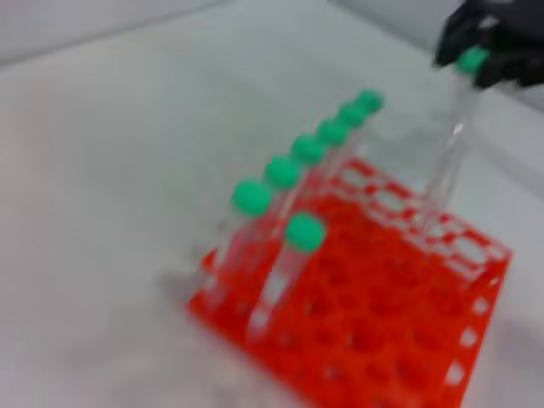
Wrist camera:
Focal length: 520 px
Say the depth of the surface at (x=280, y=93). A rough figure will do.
Around 62 centimetres
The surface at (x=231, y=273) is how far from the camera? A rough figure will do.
Around 31 centimetres
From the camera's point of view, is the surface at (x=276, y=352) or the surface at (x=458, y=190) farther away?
The surface at (x=458, y=190)
